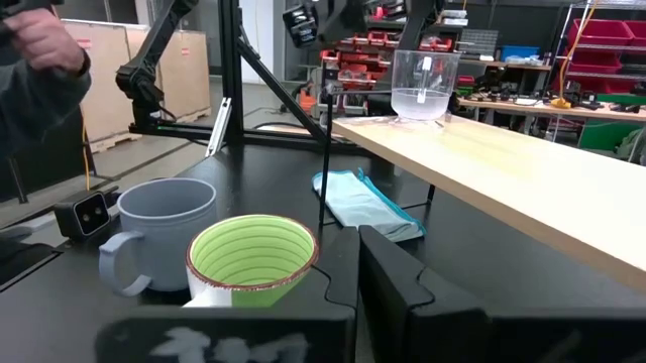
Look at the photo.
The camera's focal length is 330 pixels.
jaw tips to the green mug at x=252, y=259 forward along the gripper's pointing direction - 13 centimetres
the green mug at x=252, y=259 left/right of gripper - Left
